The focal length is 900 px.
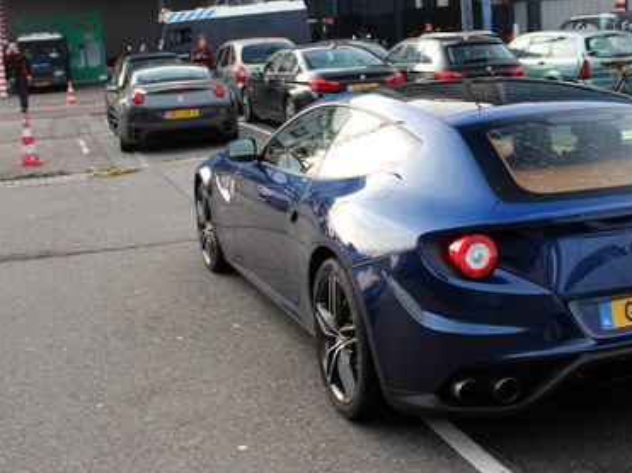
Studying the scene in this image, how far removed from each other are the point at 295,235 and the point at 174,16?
89.9 feet

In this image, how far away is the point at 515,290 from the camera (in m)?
3.42

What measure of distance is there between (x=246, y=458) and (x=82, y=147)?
13.3 m

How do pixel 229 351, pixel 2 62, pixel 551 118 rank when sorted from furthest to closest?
1. pixel 2 62
2. pixel 229 351
3. pixel 551 118

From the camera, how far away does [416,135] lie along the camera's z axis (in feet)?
13.7

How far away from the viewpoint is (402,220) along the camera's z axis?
12.3ft

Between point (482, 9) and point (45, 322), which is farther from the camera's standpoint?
point (482, 9)

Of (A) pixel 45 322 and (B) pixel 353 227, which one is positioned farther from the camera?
(A) pixel 45 322

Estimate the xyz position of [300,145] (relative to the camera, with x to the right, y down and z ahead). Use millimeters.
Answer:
(-87, -531, 5263)

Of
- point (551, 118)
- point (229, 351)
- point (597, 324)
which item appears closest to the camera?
point (597, 324)

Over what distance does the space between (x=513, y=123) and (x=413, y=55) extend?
12574mm

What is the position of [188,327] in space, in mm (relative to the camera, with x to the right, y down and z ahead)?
(-791, 567, 5768)

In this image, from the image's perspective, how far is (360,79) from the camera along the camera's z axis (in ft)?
48.7

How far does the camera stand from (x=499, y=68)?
48.4 ft

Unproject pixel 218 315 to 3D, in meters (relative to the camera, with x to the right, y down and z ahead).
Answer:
(-0.62, 0.51, 5.96)

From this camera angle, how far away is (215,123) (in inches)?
581

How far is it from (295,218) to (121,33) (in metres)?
42.8

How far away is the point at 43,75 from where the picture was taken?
35.1 metres

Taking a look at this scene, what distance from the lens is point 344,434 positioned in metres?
4.06

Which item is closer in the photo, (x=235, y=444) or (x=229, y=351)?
(x=235, y=444)

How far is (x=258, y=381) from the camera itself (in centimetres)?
477

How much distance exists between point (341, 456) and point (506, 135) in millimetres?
1584

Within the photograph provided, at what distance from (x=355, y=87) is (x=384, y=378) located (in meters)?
11.3
